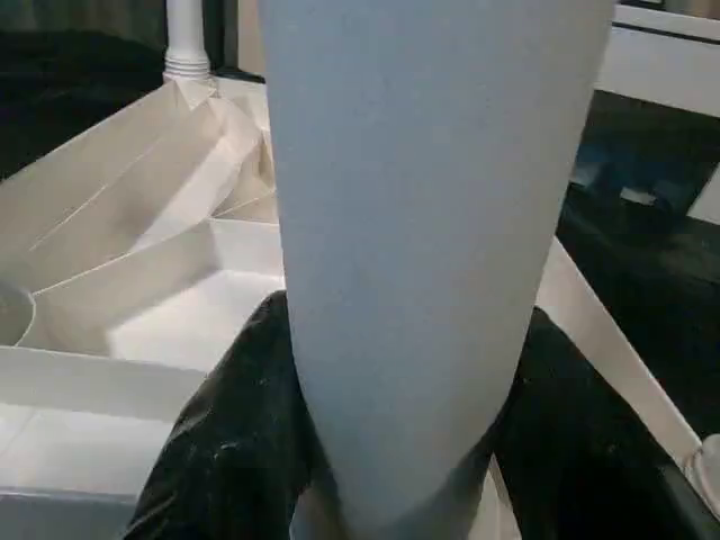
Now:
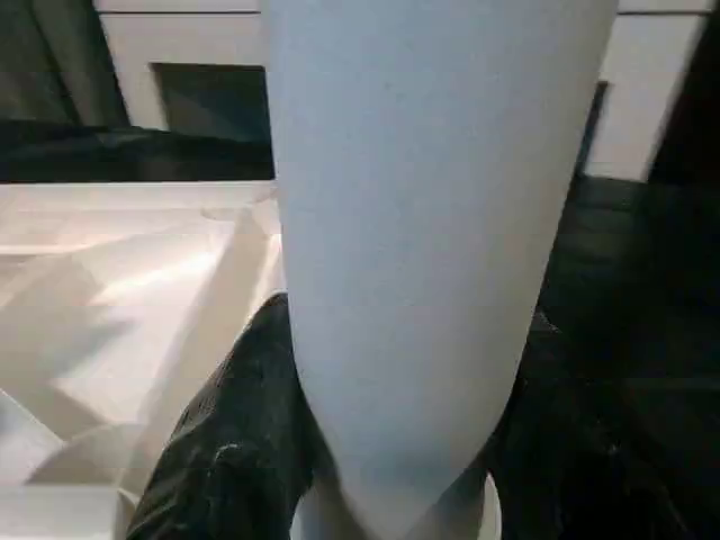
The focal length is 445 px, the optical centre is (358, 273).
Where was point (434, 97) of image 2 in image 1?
out of view
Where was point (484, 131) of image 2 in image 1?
out of view
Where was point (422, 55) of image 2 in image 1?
out of view
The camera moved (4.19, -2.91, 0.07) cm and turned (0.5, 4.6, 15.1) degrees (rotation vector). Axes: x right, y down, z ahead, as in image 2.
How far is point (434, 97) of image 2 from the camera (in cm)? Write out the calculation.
In image 1: out of view, so can't triangulate
Depth ≈ 4.3 cm
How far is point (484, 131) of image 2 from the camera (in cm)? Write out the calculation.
In image 1: out of view, so can't triangulate
Depth ≈ 4.5 cm
